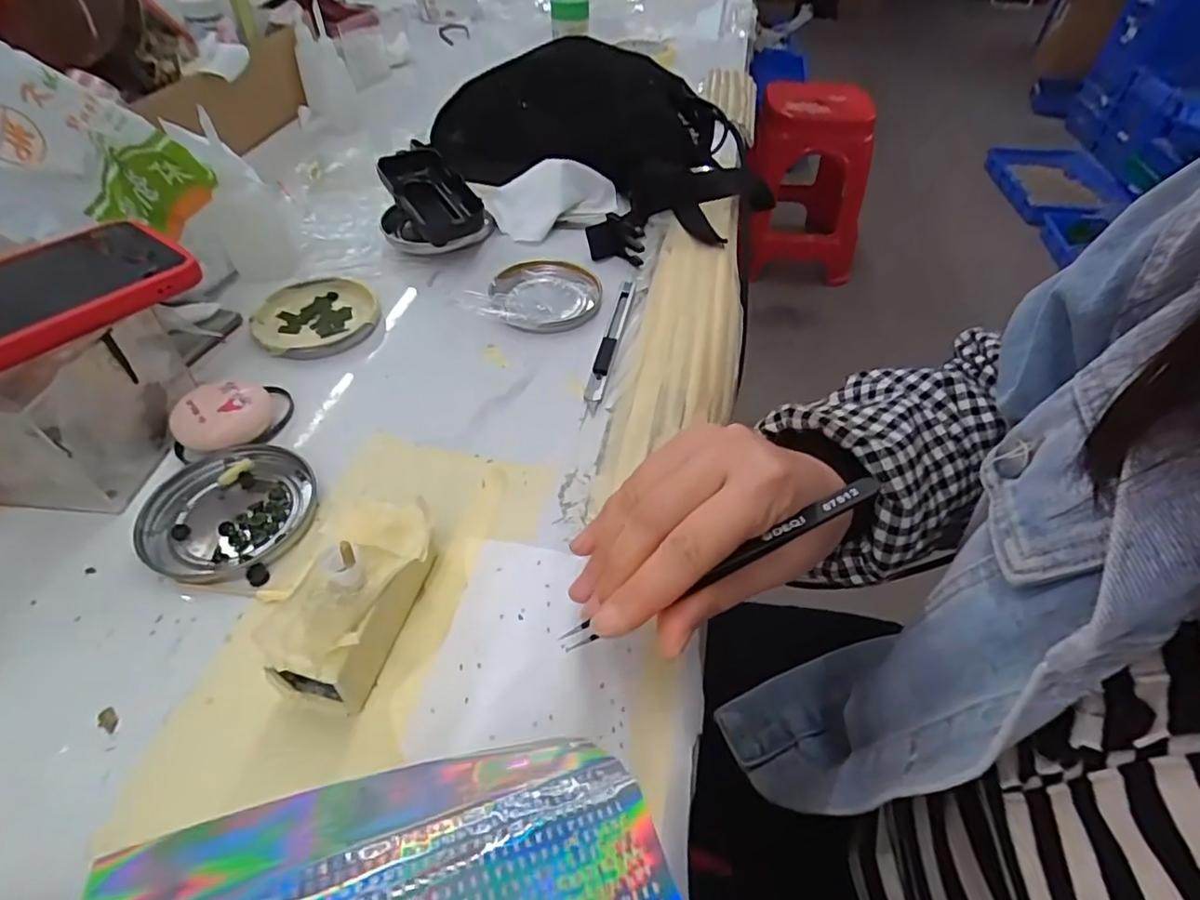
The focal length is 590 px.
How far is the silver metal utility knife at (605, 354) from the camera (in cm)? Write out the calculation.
Opposite edges: (630, 280), (588, 413)
Real size across the line of sight ~ 9.3 cm
Size in pixels = sqrt((630 - 588)**2 + (413 - 280)**2) = 139 px
Depth = focal length * real size / size in pixels = 590 * 9.3 / 139 = 39.5 cm
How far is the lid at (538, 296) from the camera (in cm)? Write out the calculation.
Opposite edges: (488, 296), (602, 296)
Real size across the line of sight ~ 8.1 cm
Size in pixels = 602 - 488 = 114 px
Depth = focal length * real size / size in pixels = 590 * 8.1 / 114 = 41.9 cm
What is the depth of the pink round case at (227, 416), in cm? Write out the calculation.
Opposite edges: (169, 425), (273, 405)
Real size across the line of sight ~ 5.9 cm
Size in pixels = sqrt((273 - 169)**2 + (425 - 405)**2) = 106 px
Depth = focal length * real size / size in pixels = 590 * 5.9 / 106 = 32.8 cm
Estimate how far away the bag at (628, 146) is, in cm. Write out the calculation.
Opposite edges: (466, 82), (725, 242)
Real size across the line of sight ~ 27.3 cm
Size in pixels = sqrt((725 - 466)**2 + (242 - 82)**2) = 304 px
Depth = focal length * real size / size in pixels = 590 * 27.3 / 304 = 53.0 cm
